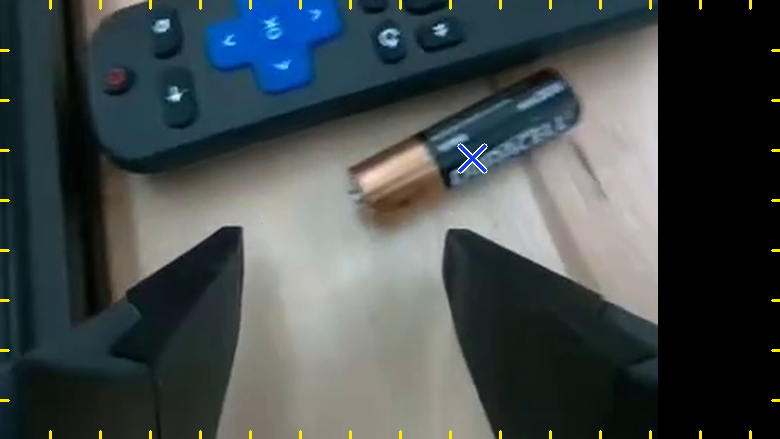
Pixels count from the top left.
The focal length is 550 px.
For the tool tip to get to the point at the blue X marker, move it 1 inch right, 1 inch up and 0 inches forward.
